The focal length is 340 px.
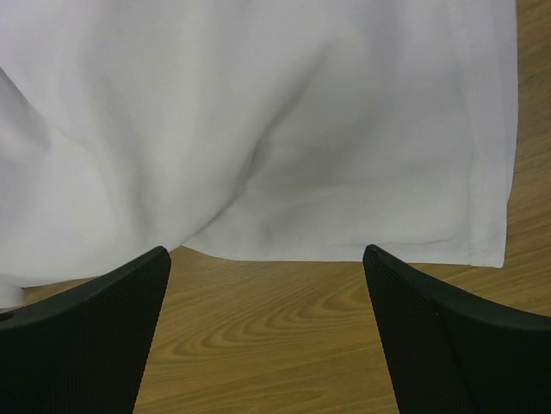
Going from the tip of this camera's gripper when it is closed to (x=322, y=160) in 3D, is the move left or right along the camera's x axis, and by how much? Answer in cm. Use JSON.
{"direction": "right", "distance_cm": 3.2}

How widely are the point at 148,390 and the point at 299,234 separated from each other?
8.62 inches

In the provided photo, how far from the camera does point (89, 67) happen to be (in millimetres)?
201

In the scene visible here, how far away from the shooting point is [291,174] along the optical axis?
0.671ft

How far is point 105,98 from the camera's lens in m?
0.207

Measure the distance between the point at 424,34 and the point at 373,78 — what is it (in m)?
0.030

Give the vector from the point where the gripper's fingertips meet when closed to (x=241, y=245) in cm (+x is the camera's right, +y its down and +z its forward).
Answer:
(-1.9, 0.5, 8.1)

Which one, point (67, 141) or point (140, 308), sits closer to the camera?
point (140, 308)

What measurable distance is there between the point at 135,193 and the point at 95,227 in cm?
4.7

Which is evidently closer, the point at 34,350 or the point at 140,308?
the point at 34,350

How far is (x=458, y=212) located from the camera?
194mm

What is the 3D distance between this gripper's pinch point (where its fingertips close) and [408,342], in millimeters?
70

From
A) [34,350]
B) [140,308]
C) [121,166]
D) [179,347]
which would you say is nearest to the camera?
[34,350]

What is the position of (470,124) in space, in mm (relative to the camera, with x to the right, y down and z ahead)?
(101, -44, 176)

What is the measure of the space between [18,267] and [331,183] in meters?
0.256

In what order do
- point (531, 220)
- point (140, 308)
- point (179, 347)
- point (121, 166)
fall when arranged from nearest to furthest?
1. point (140, 308)
2. point (531, 220)
3. point (121, 166)
4. point (179, 347)

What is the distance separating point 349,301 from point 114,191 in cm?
17.9

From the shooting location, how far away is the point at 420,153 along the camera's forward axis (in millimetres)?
186

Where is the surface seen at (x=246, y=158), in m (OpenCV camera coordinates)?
(-0.019, -0.031, 0.206)

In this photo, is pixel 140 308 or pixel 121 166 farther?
pixel 121 166

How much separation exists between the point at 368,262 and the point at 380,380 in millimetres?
156

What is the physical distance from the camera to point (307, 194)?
207mm

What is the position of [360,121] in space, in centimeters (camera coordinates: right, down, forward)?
(4.5, -4.8, 18.5)

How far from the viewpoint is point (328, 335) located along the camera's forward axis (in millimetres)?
245

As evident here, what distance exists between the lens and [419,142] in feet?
0.603

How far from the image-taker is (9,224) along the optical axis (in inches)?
10.29

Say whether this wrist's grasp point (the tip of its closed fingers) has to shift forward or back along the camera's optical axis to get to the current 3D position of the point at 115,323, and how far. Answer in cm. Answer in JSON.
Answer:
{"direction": "back", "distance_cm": 4.8}
